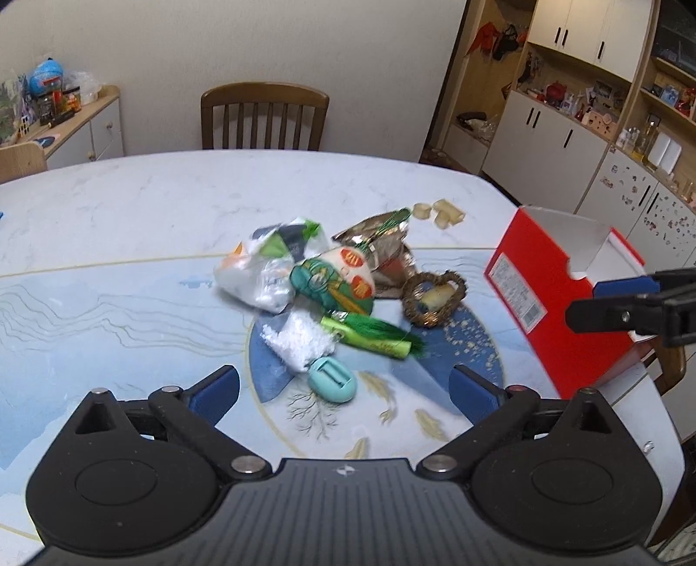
Let me know the depth of the small oval case. 9.2 inches
Width across the small oval case, please. 1.6 inches
